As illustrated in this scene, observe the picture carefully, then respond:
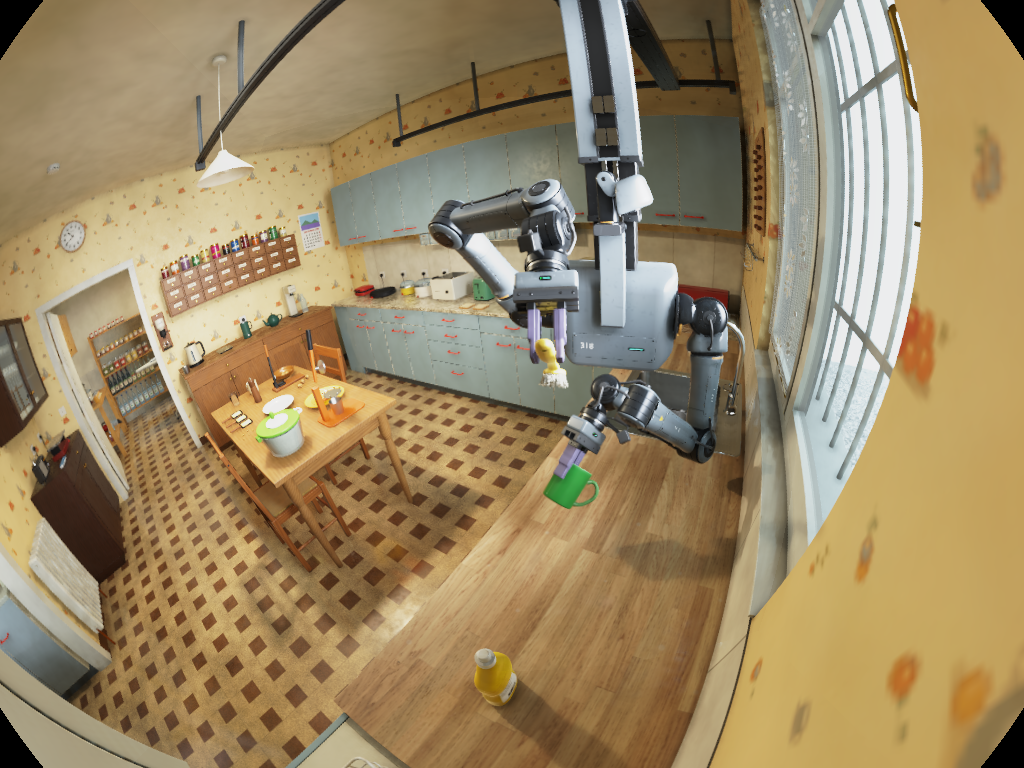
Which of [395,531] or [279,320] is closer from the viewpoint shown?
[395,531]

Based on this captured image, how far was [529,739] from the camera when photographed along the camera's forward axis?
426 mm

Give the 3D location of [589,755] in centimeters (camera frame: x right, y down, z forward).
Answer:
(13.3, 63.8, 38.3)

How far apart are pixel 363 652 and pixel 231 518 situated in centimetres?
163.7

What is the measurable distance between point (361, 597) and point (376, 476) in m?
1.016

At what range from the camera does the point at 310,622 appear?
1.422 metres

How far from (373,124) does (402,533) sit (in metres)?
3.971

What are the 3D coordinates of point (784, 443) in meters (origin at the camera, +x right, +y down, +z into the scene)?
(0.664, 0.145, 0.710)

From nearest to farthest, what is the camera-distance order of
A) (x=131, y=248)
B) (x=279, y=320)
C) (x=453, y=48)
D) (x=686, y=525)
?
(x=686, y=525) < (x=453, y=48) < (x=131, y=248) < (x=279, y=320)

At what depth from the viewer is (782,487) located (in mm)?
607

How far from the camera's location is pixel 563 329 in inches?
19.82

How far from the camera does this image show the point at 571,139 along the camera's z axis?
2022mm

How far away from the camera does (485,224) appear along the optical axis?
0.689 meters

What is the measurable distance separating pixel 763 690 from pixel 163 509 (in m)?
3.961

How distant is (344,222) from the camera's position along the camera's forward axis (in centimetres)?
353.1

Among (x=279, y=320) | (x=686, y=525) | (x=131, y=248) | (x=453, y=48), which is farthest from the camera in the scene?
(x=279, y=320)

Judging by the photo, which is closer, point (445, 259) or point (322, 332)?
point (445, 259)

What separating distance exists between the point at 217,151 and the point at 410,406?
335.5 cm

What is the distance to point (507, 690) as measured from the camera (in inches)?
18.88

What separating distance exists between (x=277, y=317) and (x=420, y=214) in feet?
6.356

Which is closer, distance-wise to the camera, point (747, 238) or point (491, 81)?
point (747, 238)

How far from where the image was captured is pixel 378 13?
3.599 ft

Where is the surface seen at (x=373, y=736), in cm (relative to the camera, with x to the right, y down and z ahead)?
(-26.0, 66.2, 42.0)
